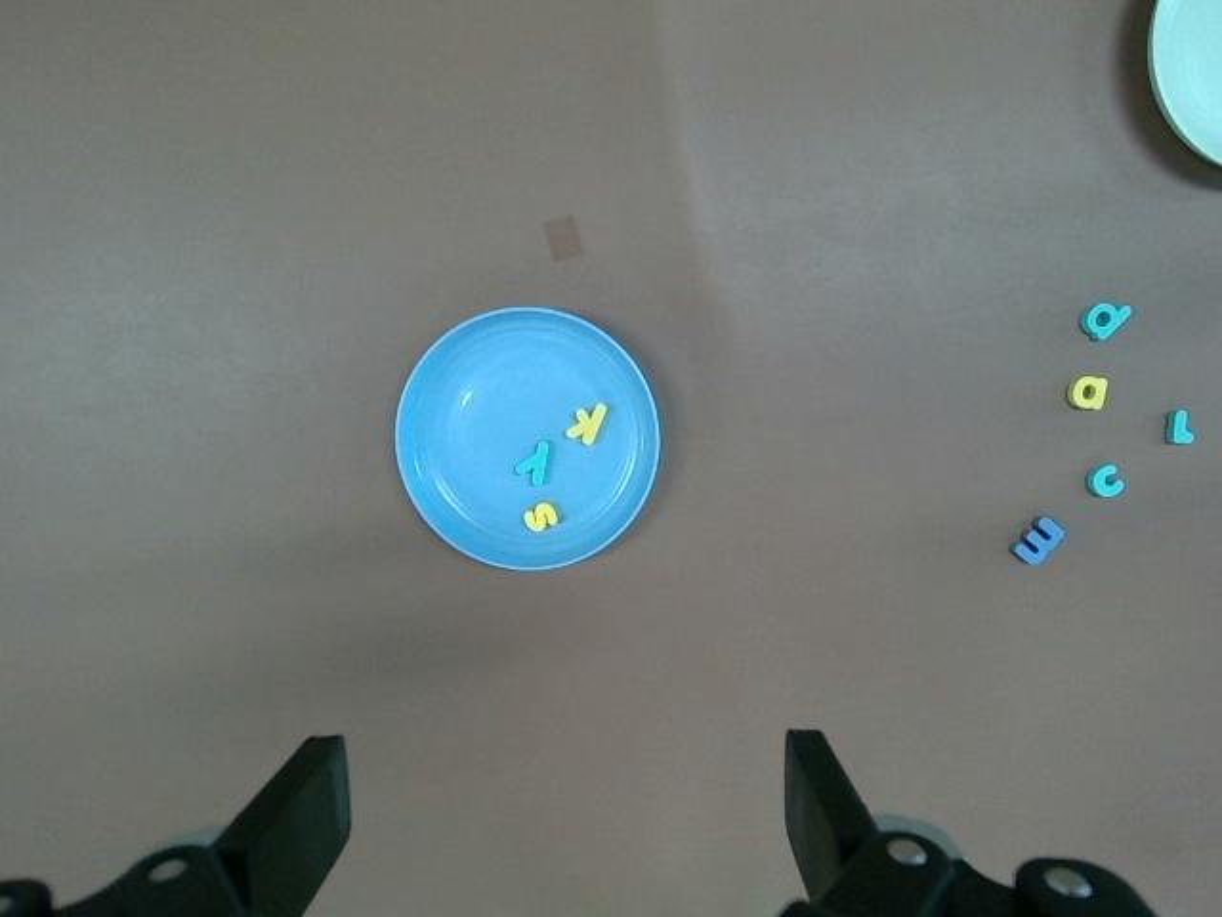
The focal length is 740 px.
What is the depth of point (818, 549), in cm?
58.8
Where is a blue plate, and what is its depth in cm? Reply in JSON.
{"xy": [503, 386], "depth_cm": 56.8}
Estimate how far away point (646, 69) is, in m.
0.539
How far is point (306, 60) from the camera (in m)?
0.538
